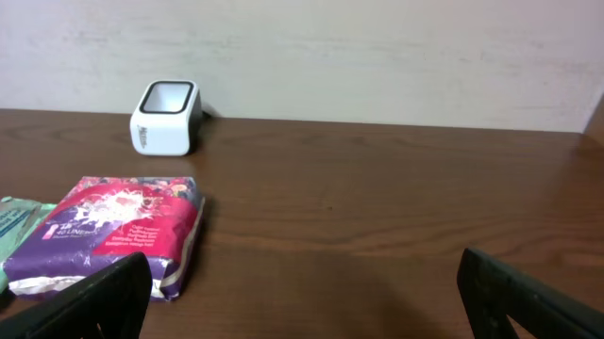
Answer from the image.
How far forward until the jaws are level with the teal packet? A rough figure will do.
187 millimeters.

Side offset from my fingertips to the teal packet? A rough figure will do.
280 millimeters to the left.

